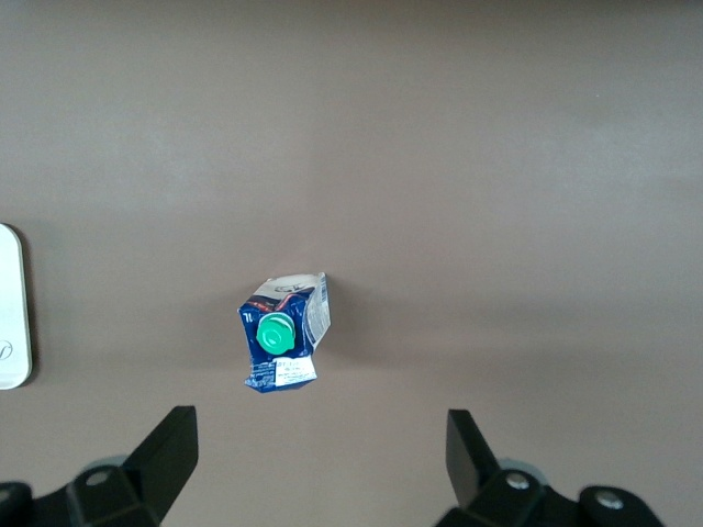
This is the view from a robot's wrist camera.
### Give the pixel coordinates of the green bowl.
No green bowl visible.

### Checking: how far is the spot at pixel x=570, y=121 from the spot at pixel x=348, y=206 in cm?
Approx. 29.6 cm.

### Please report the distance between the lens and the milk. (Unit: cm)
Approx. 36.6 cm.

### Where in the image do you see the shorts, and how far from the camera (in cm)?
Can't see any shorts.

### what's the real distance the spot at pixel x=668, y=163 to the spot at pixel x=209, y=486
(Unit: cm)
Approx. 74.2 cm.

